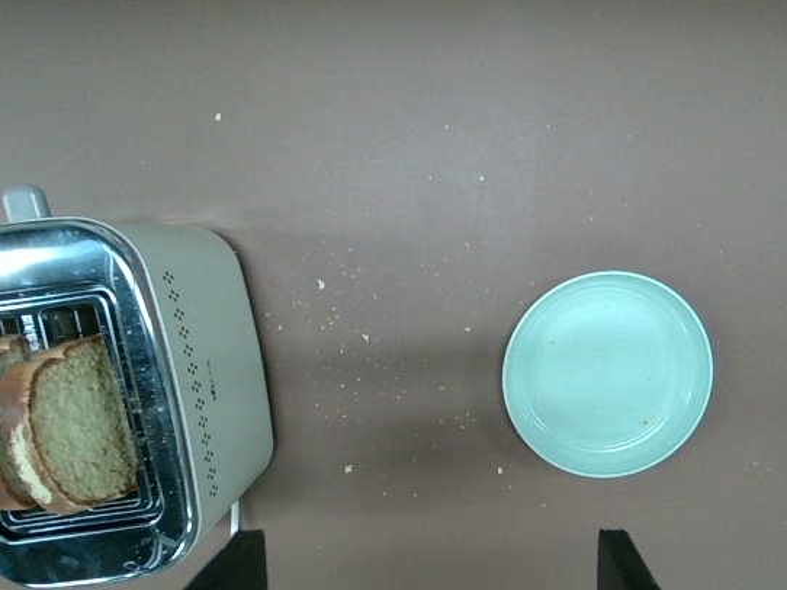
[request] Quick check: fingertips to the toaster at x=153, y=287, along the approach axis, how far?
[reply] about 21.0 cm
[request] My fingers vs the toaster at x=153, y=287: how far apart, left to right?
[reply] left by 19.8 cm
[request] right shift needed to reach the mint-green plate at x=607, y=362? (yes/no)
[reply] yes
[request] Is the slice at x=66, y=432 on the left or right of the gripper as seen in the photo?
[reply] left
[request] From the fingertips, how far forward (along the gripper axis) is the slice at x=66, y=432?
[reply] about 17.5 cm
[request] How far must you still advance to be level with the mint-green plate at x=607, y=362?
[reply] about 38.0 cm
